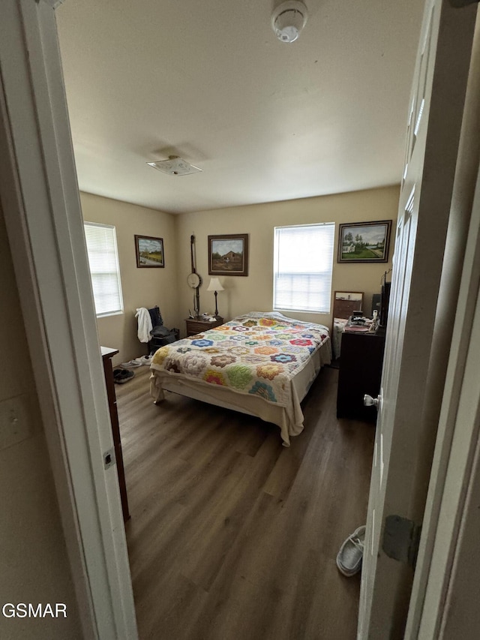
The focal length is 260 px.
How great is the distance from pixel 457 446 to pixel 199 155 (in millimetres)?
2712

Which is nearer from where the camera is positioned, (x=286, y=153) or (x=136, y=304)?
(x=286, y=153)

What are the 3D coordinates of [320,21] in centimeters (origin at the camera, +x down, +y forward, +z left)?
(-127, 112, -34)

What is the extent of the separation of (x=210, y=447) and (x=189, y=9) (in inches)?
102

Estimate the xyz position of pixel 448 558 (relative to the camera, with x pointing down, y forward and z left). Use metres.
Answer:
(0.30, 0.33, -0.27)

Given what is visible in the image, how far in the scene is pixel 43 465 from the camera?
2.30ft

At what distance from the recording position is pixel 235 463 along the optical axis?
6.62 feet

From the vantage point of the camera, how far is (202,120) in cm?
183

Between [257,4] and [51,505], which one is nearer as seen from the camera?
[51,505]

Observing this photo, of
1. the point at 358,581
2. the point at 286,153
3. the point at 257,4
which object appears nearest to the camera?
the point at 257,4

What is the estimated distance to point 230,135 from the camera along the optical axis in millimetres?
2025

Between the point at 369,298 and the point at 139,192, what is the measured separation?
11.3ft

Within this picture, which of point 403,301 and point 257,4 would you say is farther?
point 257,4

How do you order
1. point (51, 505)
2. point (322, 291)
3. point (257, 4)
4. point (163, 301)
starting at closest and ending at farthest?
point (51, 505) < point (257, 4) < point (322, 291) < point (163, 301)

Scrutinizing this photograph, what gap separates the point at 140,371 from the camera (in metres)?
3.89

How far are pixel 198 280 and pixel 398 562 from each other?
187 inches

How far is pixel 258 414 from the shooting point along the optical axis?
92.1 inches

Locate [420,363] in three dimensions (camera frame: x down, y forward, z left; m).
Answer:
(0.07, 0.43, -0.30)

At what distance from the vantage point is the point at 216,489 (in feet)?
5.86

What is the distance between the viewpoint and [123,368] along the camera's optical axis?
12.6ft

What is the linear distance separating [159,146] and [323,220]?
2.47 m

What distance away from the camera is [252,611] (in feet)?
3.83

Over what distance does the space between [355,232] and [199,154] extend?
2.34m
